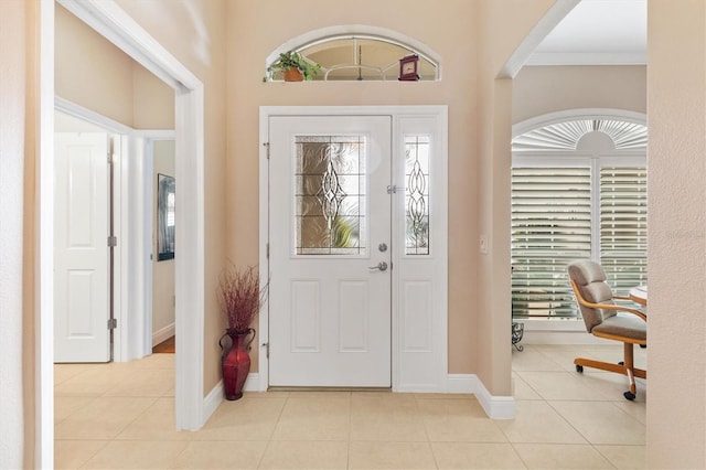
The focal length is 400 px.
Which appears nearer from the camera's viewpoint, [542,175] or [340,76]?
[340,76]

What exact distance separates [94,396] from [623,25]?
17.6ft

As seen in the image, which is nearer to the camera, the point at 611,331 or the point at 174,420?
the point at 174,420

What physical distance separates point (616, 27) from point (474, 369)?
3277 millimetres

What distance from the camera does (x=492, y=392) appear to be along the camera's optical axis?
2.67 m

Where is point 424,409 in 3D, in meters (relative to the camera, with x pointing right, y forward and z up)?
(0.49, 2.74, -1.21)

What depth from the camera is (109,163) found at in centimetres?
365

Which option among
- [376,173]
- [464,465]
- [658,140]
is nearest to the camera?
[658,140]

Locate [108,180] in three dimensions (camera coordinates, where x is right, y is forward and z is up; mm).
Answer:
(-2238, 3631, 500)

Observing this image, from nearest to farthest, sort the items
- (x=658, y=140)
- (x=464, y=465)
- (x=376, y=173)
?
1. (x=658, y=140)
2. (x=464, y=465)
3. (x=376, y=173)

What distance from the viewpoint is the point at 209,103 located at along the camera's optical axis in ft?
8.83

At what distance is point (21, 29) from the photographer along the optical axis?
123 centimetres

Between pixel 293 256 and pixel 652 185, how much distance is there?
2337mm

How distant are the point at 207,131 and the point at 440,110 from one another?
169 centimetres

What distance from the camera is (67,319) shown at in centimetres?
363

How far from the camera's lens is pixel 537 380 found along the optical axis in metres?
3.29

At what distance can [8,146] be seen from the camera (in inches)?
46.9

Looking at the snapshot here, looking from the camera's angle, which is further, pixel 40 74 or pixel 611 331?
pixel 611 331

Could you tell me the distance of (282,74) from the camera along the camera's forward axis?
3137 mm

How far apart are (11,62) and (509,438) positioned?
2.88 metres

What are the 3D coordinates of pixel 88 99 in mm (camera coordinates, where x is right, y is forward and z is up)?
(-2167, 3252, 1108)

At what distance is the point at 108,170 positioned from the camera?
11.9 feet

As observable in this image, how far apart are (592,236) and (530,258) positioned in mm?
706
